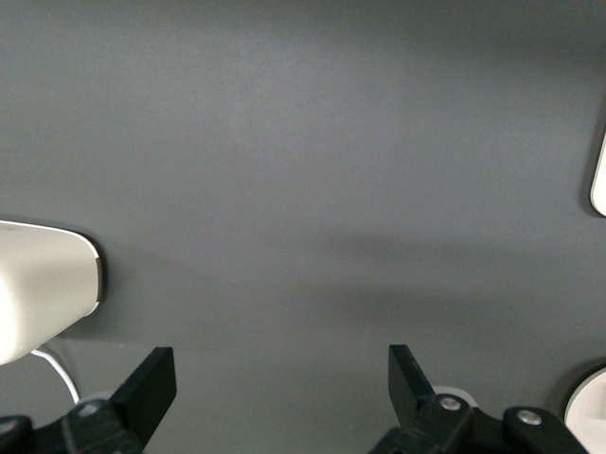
the white toaster at column 39, row 299 lateral offset from jaws (m; count left as positive): 0.30
camera range to the white toaster at column 39, row 299 (m): 0.42
